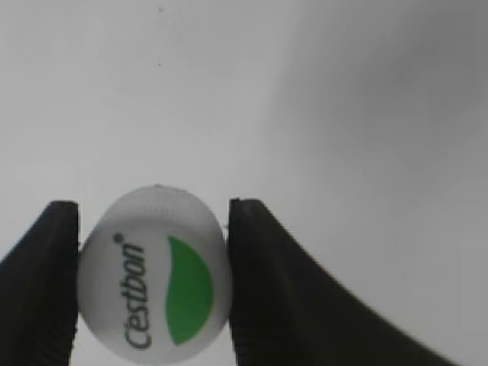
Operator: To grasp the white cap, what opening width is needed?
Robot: ~3 centimeters
